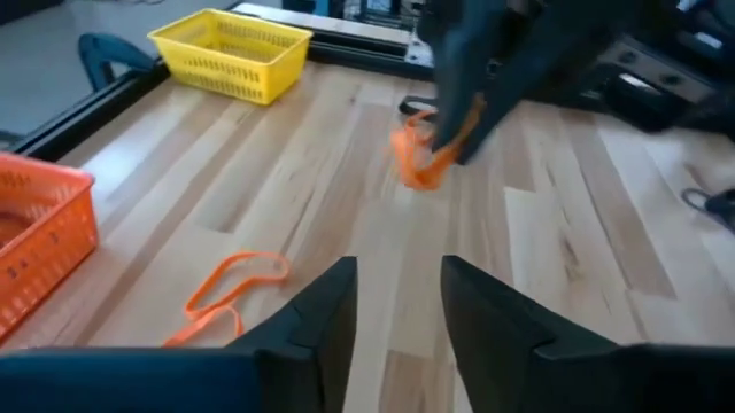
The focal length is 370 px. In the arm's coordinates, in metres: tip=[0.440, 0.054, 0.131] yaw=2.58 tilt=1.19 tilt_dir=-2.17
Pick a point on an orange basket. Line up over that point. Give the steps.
Orange basket: pixel (49, 239)
Going straight down, the gripper lands: below the image
Error right in the image: about -0.198 m
Error up in the image: about 0.086 m
Image right, in the arm's axes = (cos(yaw), sin(yaw)) = (cos(2.58), sin(2.58)) = (-0.846, 0.533)
Image up, in the arm's axes = (-sin(yaw), cos(yaw)) = (-0.533, -0.846)
Move = error right * image right + error up * image up = -0.198 * (-0.846, 0.533) + 0.086 * (-0.533, -0.846) = (0.122, -0.178) m
Target = tip + move = (0.440, 0.054) + (0.122, -0.178) = (0.562, -0.124) m
Length of the move = sqrt(0.122^2 + (-0.178)^2) = 0.216 m
Already lined up (within 0.02 m)? 0.216 >= 0.02, so no
